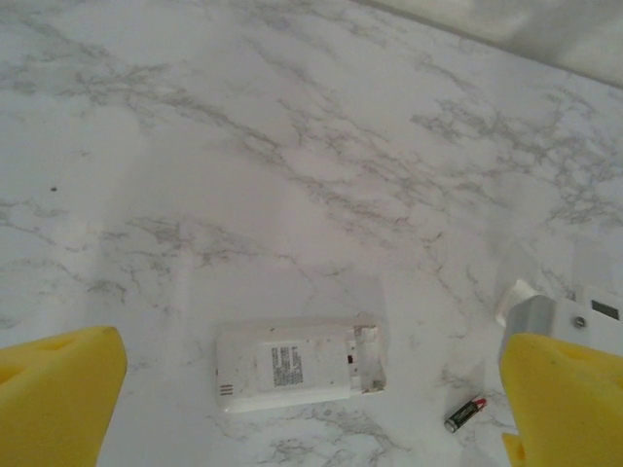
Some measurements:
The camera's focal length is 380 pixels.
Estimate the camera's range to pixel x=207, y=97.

14 in

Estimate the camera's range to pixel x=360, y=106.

16 in

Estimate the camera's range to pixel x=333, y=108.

16 in

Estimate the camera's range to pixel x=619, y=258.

18 in

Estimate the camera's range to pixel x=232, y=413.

10 in

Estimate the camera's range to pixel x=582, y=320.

7 in

